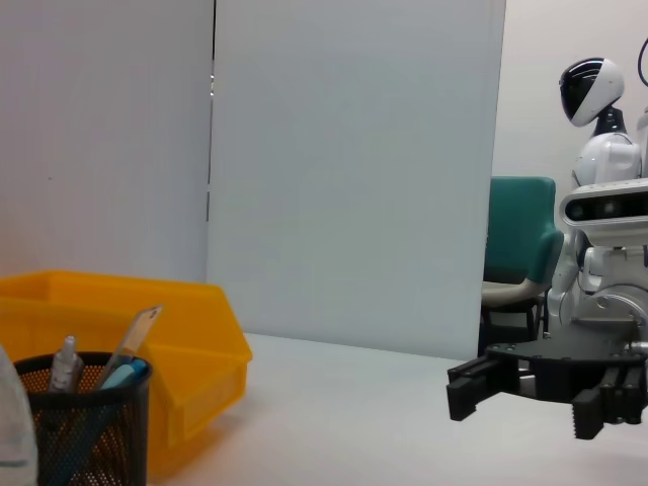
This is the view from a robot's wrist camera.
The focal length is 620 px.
- distance camera pixel [475, 302]
Answer in cm. A rough figure will do. Number only.
= 82
- Camera-to-pixel [249, 214] range? Answer in cm. A rough figure will do. Number only.
= 89
- Work out how far pixel [475, 302] is from pixel [224, 417]. Answer in cm. A rough figure will do. Number only.
= 40
- depth of pixel [435, 140] relative to pixel [224, 417], how much more
Answer in cm. A rough figure will do. Number only.
= 25
- which of pixel [598, 17] and pixel [126, 176] does the camera see from farther away
= pixel [598, 17]
